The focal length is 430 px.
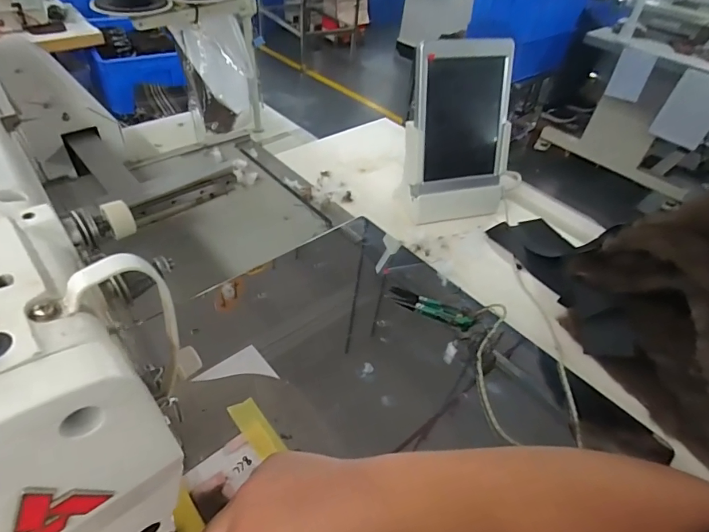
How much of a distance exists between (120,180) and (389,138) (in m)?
0.484

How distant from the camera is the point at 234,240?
1.972ft

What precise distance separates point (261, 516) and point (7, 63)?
2.615 ft

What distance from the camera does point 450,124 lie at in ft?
2.017

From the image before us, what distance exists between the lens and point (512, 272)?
24.20 inches

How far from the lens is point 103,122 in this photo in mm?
631

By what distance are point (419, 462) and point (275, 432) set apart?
0.153m

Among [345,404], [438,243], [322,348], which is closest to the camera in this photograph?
[345,404]

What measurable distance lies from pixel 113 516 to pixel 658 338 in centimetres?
49.7

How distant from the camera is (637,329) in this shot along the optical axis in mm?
472

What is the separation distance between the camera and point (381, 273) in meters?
0.562

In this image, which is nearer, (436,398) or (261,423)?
(261,423)

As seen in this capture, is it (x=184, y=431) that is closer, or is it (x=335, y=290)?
(x=184, y=431)

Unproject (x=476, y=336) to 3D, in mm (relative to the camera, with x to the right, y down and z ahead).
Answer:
(143, 82, 505)

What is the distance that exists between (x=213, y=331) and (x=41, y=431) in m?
0.337

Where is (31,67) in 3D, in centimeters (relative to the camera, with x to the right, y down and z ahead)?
(-52.6, -32.3, 68.4)

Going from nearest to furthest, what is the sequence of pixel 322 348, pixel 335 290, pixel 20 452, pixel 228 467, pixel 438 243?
pixel 20 452
pixel 228 467
pixel 322 348
pixel 335 290
pixel 438 243

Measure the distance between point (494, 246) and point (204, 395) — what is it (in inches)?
17.82

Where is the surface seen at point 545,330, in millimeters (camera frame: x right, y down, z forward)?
(240, 81, 541)

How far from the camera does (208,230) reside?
605 millimetres

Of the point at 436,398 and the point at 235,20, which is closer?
the point at 436,398

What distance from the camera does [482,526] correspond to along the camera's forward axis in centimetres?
28.8

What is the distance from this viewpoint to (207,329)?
1.552ft
